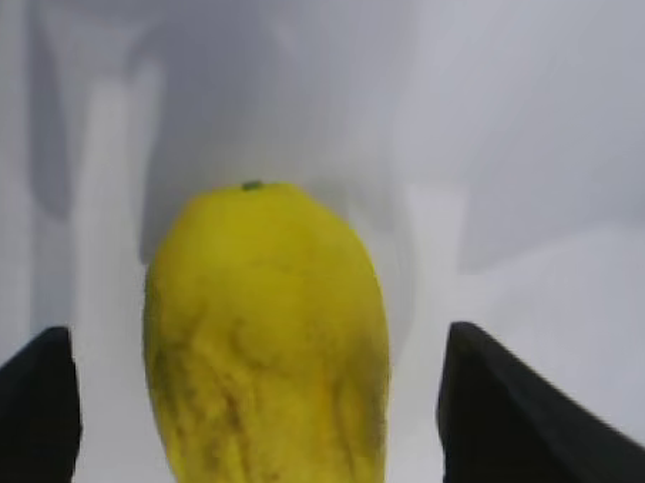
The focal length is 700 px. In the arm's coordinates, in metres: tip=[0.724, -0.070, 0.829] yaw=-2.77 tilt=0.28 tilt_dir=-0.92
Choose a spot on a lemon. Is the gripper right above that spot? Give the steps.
Lemon: pixel (268, 372)
Spot straight below the gripper: (254, 372)
Gap right in the image ≈ 0.003 m
Gap up in the image ≈ 0.001 m
Image right, in the arm's axes = (cos(yaw), sin(yaw)) = (cos(-2.77), sin(-2.77)) = (-0.932, -0.363)
Image up, in the arm's axes = (-sin(yaw), cos(yaw)) = (0.363, -0.932)
Move = gap right · image right + gap up · image up = 0.003 · (-0.932, -0.363) + 0.001 · (0.363, -0.932) = (-0.002, -0.002) m
New position = tip + move = (0.724, -0.070) + (-0.002, -0.002) = (0.722, -0.072) m
Length of the move = √((-0.002)² + (-0.002)²) = 0.003 m
Lined up (within 0.02 m)? 0.003 < 0.02, so yes
